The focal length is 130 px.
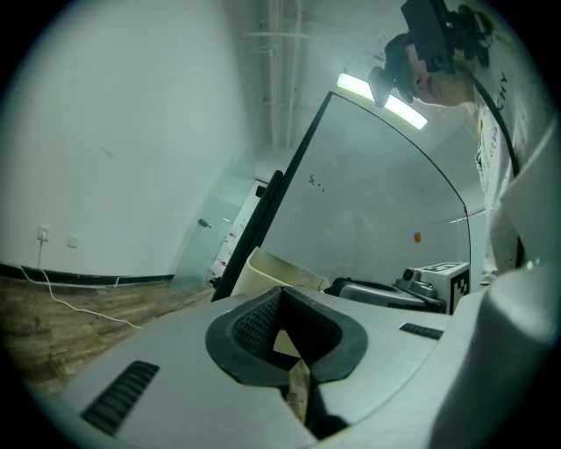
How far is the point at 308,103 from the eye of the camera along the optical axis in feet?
5.963

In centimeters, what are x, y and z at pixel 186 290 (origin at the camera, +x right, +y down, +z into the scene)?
(-154.8, 111.1, 178.6)

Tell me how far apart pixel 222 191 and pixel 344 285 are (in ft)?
7.648

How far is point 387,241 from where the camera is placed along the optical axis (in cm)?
28.4

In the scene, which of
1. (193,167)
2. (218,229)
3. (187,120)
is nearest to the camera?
(187,120)

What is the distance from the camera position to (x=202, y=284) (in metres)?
2.330

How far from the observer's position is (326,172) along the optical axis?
1.007ft

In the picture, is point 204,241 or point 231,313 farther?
point 204,241

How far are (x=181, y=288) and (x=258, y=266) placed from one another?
8.191 feet

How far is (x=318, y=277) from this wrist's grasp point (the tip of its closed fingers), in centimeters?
9.9

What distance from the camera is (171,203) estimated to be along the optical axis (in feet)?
4.246

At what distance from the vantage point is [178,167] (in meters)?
1.184

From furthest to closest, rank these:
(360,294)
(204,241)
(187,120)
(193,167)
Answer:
(204,241), (193,167), (187,120), (360,294)

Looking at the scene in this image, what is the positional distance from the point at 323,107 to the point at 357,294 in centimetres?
58.3

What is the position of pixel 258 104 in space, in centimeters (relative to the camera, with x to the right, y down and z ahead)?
(-38.3, -210.8, 186.0)

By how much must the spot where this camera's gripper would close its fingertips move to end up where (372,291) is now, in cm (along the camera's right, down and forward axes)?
(8.9, 1.8, 0.3)

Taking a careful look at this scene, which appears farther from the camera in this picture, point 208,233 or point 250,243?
point 208,233

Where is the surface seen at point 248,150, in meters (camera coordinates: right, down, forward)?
(-0.595, -1.397, 2.294)

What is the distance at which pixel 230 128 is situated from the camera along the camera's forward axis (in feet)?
5.355

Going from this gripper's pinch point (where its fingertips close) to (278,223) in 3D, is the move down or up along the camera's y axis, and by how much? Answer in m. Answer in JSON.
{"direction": "up", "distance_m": 0.054}

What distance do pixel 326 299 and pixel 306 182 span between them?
0.843ft

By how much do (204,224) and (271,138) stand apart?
7.516ft

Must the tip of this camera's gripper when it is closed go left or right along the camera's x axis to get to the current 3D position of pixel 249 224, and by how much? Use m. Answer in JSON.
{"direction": "left", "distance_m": 0.065}

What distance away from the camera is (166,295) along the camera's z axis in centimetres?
137.1

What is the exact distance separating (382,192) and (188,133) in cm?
172.8

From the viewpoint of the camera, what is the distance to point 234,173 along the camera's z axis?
7.180 ft

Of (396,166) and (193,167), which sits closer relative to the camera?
(396,166)
